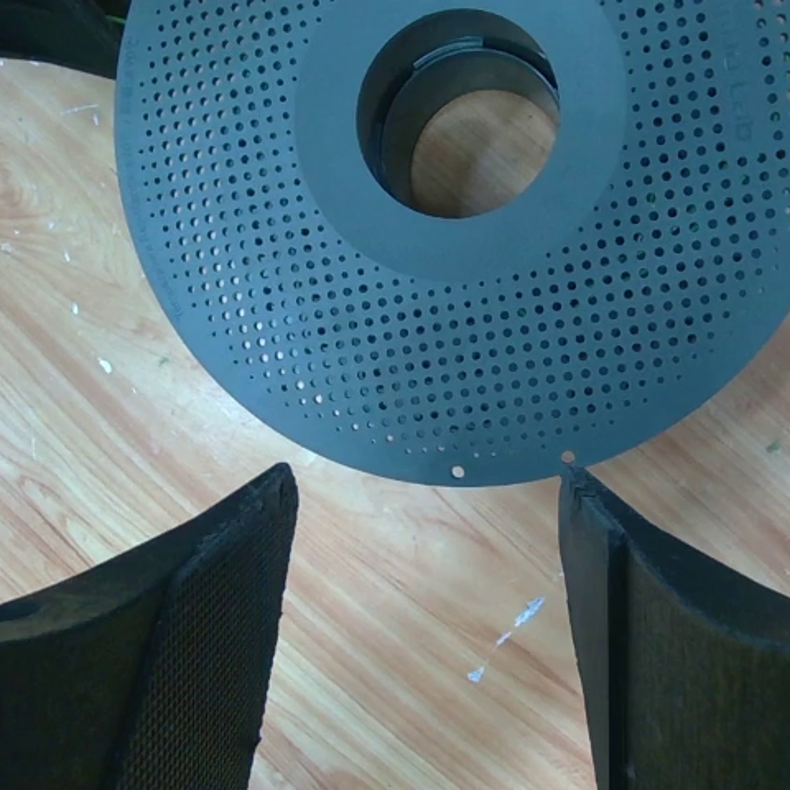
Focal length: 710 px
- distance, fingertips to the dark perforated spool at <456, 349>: 50mm
